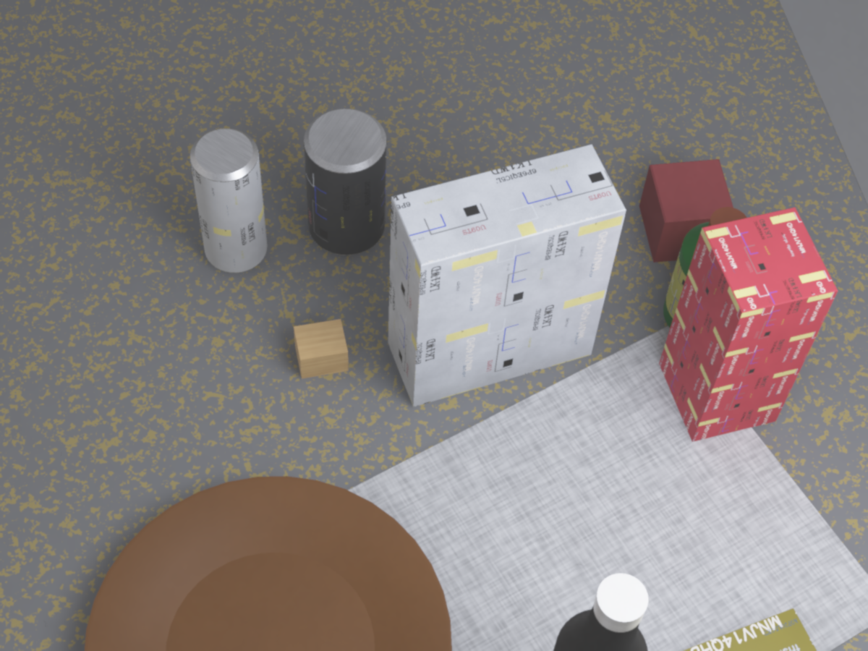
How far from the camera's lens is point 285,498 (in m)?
1.153

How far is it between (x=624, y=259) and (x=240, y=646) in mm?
468

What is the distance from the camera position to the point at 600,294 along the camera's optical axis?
117.4 centimetres

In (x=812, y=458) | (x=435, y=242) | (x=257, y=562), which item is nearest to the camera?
(x=435, y=242)

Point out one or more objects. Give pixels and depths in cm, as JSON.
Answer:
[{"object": "cube", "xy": [680, 202], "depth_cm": 126.5}, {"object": "can", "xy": [229, 199], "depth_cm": 119.2}]

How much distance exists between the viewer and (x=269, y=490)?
1.153 m

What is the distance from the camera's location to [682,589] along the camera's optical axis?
1.143 meters

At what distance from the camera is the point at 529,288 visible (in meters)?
1.128

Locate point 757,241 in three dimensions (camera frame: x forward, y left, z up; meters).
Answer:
(1.081, -0.231, 0.060)

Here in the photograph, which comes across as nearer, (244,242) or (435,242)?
(435,242)

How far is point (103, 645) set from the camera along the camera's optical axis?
108.4cm

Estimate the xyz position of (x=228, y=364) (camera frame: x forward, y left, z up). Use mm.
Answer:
(1236, 168, -32)

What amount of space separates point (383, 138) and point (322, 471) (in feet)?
0.885

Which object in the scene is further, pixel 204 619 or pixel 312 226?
pixel 312 226

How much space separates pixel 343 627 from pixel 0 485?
0.291m

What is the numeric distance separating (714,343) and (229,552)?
0.393m

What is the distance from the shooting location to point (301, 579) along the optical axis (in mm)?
1132

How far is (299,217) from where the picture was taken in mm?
1317
